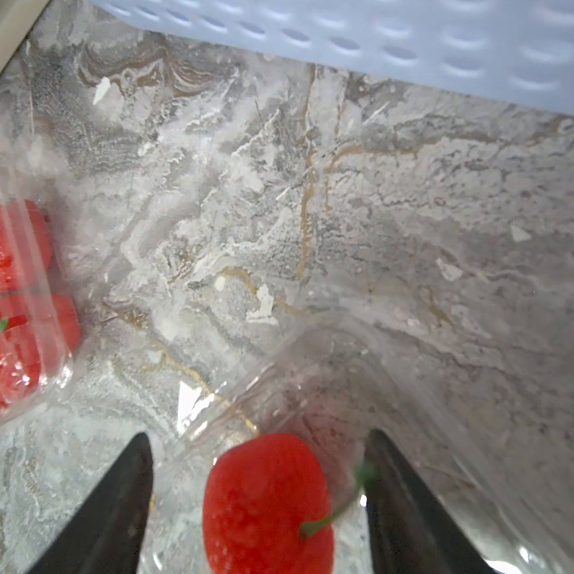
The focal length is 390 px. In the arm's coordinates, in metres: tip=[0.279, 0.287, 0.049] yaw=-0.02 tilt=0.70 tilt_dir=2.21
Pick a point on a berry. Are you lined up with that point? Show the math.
Berry: at (267, 492)
Going straight down, the gripper lands at: (316, 406)
Error right in the picture ~ -0.004 m
Error up in the picture ~ -0.013 m
Picture right, in the arm's axes = (cos(yaw), sin(yaw)) = (cos(-0.02), sin(-0.02)) = (1.000, -0.020)
Picture up, in the arm's axes = (-sin(yaw), cos(yaw)) = (0.020, 1.000)
Move = error right * picture right + error up * picture up = -0.004 * (1.000, -0.020) + (-0.013) * (0.020, 1.000) = (-0.004, -0.013) m
Goal = tip + move = (0.279, 0.287) + (-0.004, -0.013) = (0.275, 0.274) m
Distance to move = sqrt((-0.004)**2 + (-0.013)**2) = 0.014 m
Lined up (within 0.02 m)? 0.014 < 0.02, so yes
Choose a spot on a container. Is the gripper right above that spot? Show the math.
Container: at (328, 389)
Going straight down, the gripper lands at: (316, 406)
Error right in the picture ~ 0.004 m
Error up in the picture ~ 0.006 m
Picture right, in the arm's axes = (cos(yaw), sin(yaw)) = (cos(-0.02), sin(-0.02)) = (1.000, -0.020)
Picture up, in the arm's axes = (-sin(yaw), cos(yaw)) = (0.020, 1.000)
Move = error right * picture right + error up * picture up = 0.004 * (1.000, -0.020) + 0.006 * (0.020, 1.000) = (0.004, 0.006) m
Goal = tip + move = (0.279, 0.287) + (0.004, 0.006) = (0.283, 0.293) m
Distance to move = sqrt(0.004**2 + 0.006**2) = 0.007 m
Lined up (within 0.02 m)? 0.007 < 0.02, so yes
